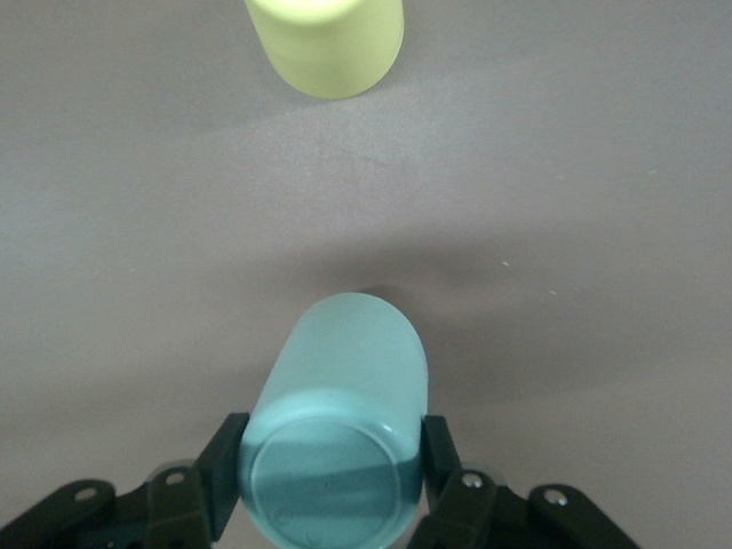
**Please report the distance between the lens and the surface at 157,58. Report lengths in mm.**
The depth is 238 mm.

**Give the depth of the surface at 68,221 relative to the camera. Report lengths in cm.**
Estimated at 25.6 cm.

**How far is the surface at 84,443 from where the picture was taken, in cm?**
Close to 28.1 cm.

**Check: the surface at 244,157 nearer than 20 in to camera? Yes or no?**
Yes

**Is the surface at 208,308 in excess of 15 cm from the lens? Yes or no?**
Yes

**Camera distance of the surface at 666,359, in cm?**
About 25.4 cm from the camera.

